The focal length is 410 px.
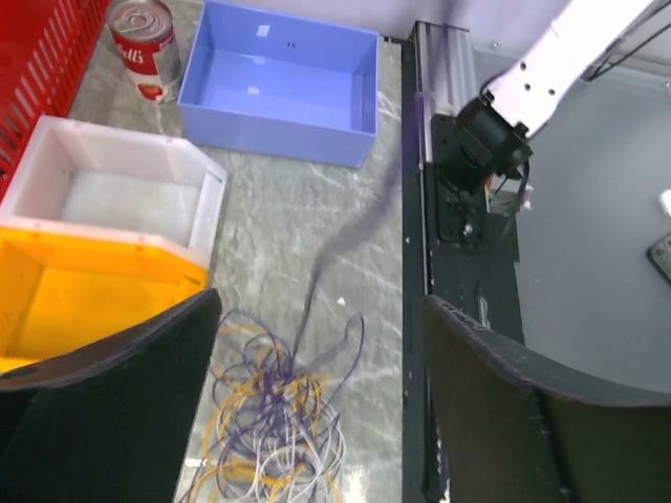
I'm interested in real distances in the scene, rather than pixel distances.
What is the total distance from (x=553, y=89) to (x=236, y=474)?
1.552 feet

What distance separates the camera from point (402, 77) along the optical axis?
0.620 m

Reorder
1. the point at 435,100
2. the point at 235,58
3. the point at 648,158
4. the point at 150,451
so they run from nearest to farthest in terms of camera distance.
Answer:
the point at 150,451
the point at 235,58
the point at 435,100
the point at 648,158

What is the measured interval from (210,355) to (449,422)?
0.081m

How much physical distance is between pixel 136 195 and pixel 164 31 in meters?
0.182

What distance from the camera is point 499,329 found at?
489 mm

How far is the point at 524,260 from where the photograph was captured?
533 mm

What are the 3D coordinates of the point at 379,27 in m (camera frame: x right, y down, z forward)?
(0.074, -0.374, 0.672)

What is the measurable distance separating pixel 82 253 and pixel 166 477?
33.6 cm

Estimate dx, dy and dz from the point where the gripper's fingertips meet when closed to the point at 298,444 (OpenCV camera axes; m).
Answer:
(-0.030, 0.173, 0.260)

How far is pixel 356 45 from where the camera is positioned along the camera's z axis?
0.548 m

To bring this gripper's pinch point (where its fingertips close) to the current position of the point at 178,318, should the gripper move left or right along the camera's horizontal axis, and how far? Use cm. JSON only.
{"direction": "left", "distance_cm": 3.7}

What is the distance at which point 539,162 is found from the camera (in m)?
0.600

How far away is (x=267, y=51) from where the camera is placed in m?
0.565

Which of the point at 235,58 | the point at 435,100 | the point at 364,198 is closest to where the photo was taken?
the point at 364,198

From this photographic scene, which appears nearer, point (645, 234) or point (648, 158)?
point (645, 234)

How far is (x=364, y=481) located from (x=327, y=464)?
0.041 meters

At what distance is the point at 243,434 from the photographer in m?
0.402

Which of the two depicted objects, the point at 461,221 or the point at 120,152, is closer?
the point at 120,152

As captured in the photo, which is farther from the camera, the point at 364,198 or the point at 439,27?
the point at 439,27

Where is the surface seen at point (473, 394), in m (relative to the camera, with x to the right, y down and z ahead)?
(0.031, 0.031, 0.091)

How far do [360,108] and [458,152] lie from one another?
0.143 m

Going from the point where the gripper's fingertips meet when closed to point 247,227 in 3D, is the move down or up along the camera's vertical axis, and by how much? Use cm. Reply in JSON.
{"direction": "up", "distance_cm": 4.8}

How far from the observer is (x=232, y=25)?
53.0cm

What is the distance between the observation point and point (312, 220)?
0.501 metres

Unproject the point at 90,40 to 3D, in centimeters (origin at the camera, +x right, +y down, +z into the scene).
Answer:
(-30.6, -26.9, 51.0)

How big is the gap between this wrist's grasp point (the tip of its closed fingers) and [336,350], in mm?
313
